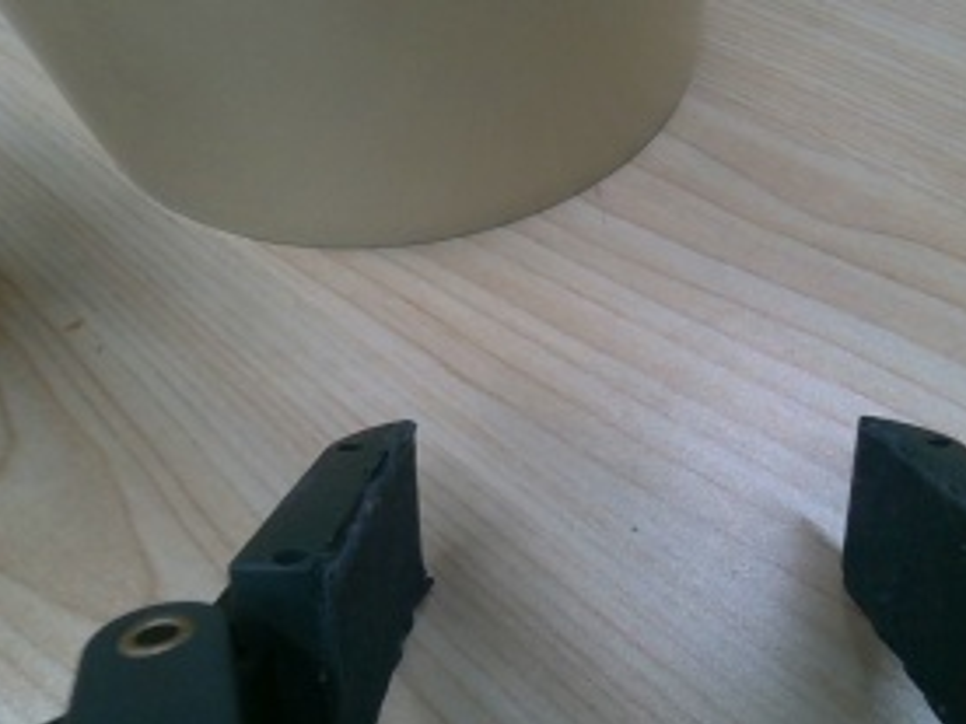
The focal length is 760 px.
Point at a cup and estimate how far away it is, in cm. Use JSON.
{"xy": [320, 120], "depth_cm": 11.4}
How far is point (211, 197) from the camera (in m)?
0.132
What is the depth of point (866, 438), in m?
0.088
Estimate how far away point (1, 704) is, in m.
0.097
